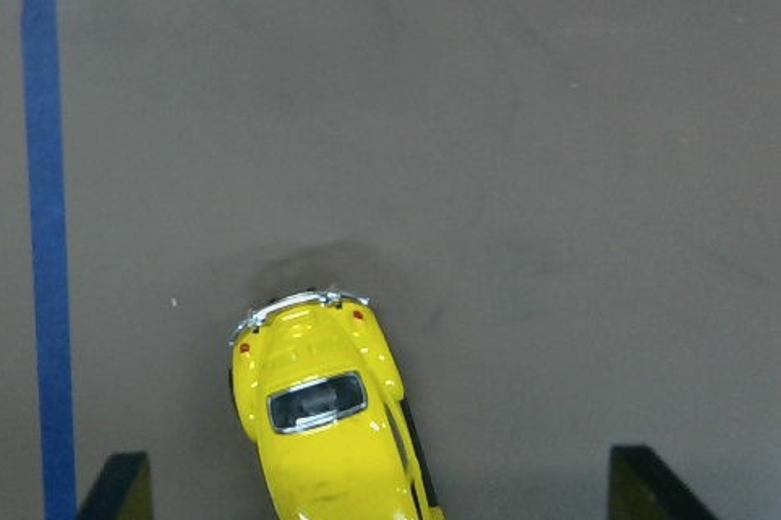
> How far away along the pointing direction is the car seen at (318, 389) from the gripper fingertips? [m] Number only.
0.040
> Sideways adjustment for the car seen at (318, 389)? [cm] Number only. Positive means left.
1.3
